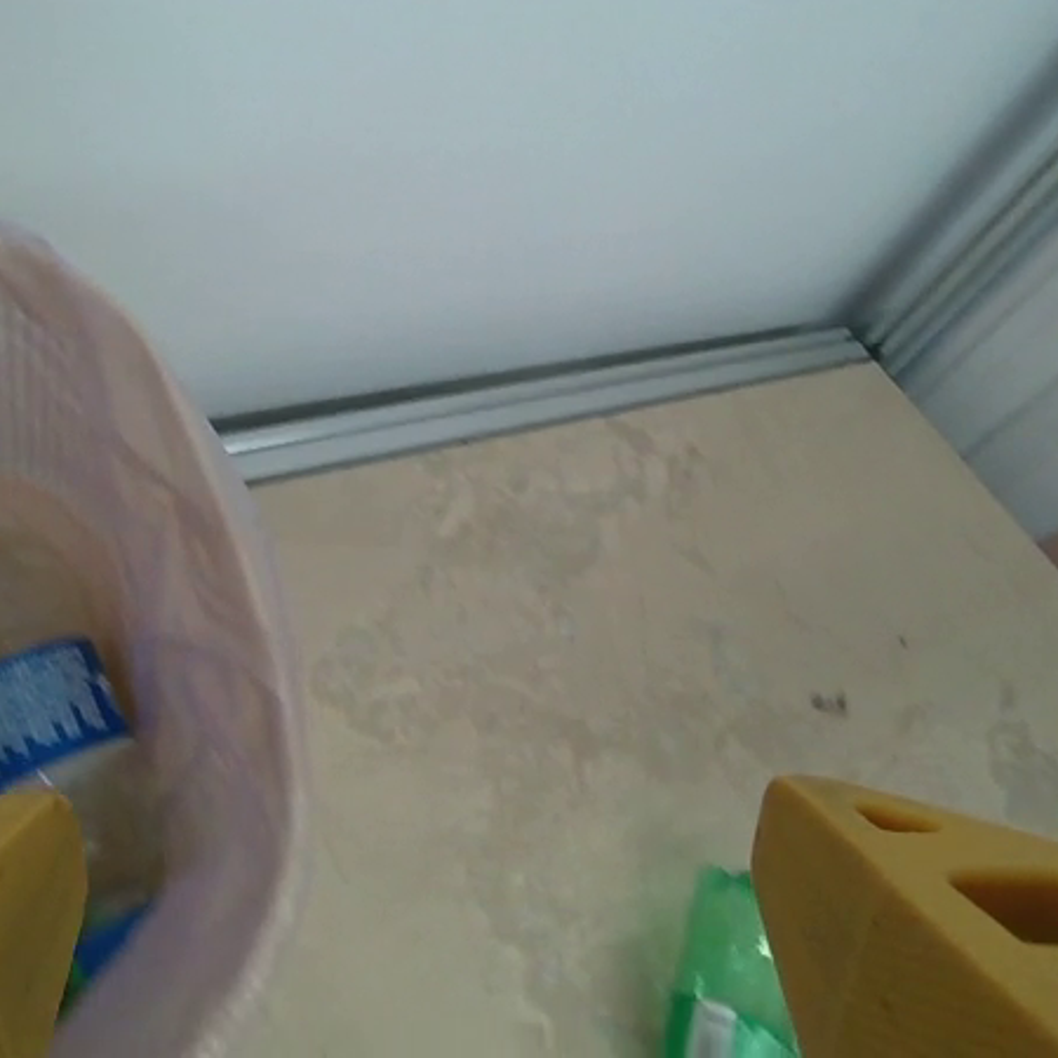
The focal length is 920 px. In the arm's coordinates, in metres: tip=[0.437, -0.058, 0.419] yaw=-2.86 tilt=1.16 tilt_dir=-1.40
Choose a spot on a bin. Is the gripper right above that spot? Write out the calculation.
Bin: at (212, 635)
Where the gripper would land: (269, 1004)
Error right in the picture ~ -0.019 m
Error up in the picture ~ 0.082 m
Picture right, in the arm's axes = (cos(yaw), sin(yaw)) = (cos(-2.86), sin(-2.86)) = (-0.961, -0.278)
Picture up, in the arm's axes = (-sin(yaw), cos(yaw)) = (0.278, -0.961)
Move = error right * picture right + error up * picture up = -0.019 * (-0.961, -0.278) + 0.082 * (0.278, -0.961) = (0.041, -0.074) m
Target = tip + move = (0.437, -0.058) + (0.041, -0.074) = (0.478, -0.132) m
Length of the move = sqrt(0.041**2 + (-0.074)**2) = 0.085 m
Lined up (within 0.02 m)? 0.085 >= 0.02, so no
